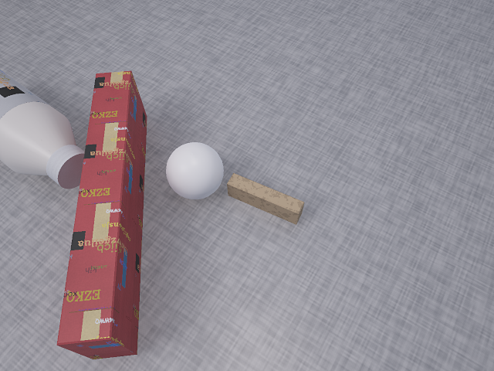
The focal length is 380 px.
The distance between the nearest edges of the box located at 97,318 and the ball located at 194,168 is 21 mm.
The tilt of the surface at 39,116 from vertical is 54 degrees.
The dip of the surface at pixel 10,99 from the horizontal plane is 14 degrees.
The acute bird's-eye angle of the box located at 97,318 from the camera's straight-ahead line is 5 degrees.
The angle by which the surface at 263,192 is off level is 0 degrees.
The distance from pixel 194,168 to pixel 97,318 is 113 mm.
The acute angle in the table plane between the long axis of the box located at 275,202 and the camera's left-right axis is 26 degrees.
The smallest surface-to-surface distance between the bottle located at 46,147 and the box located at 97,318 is 5 mm.
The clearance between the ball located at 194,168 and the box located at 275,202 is 4 mm.
